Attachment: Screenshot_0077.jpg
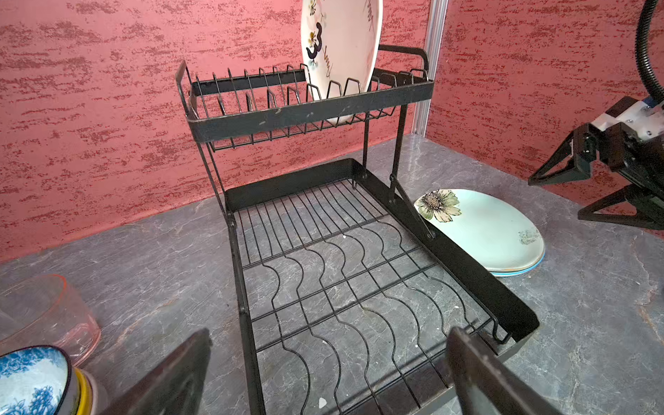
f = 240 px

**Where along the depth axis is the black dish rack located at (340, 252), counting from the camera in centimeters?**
38.9

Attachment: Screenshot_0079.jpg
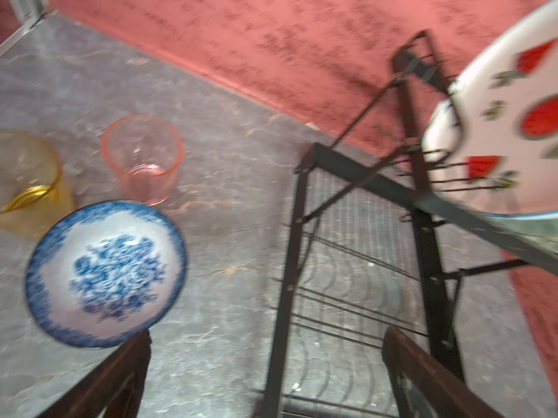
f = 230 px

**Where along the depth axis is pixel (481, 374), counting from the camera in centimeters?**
45.5

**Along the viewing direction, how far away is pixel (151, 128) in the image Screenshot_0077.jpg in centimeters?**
46.9

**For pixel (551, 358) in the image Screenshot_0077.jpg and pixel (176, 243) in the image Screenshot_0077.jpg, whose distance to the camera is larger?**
pixel (176, 243) in the image Screenshot_0077.jpg

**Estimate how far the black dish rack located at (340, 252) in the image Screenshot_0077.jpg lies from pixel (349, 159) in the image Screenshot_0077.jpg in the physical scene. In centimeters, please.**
22.5

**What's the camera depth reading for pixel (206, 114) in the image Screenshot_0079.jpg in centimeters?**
43.9

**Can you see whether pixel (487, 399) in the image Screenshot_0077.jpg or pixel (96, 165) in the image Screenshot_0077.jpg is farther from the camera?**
pixel (96, 165) in the image Screenshot_0077.jpg

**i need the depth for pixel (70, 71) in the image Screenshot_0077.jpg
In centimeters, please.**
37.8

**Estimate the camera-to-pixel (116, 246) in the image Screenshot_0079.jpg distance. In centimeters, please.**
23.1

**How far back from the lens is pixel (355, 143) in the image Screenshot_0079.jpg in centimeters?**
60.9

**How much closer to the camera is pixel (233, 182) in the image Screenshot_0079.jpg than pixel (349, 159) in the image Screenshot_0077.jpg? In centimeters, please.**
13.4

